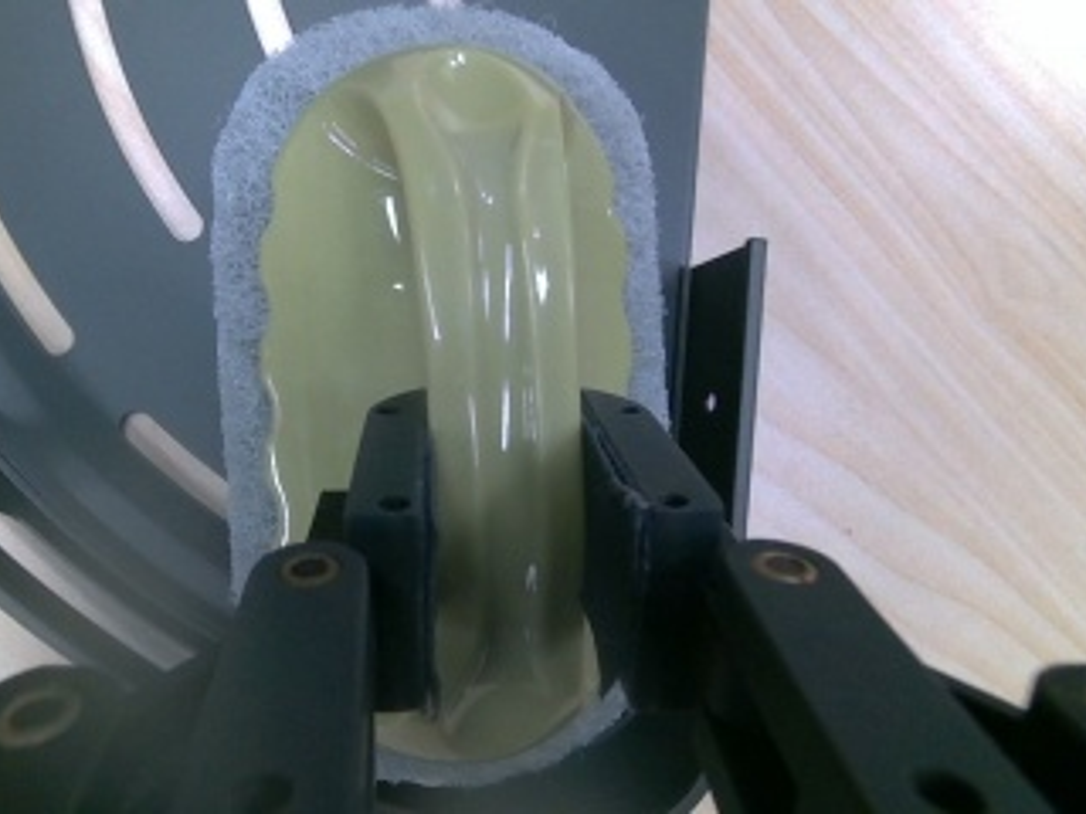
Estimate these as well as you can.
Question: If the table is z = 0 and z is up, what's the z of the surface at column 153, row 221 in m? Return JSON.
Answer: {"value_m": 0.00}

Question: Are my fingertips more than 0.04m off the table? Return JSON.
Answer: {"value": true}

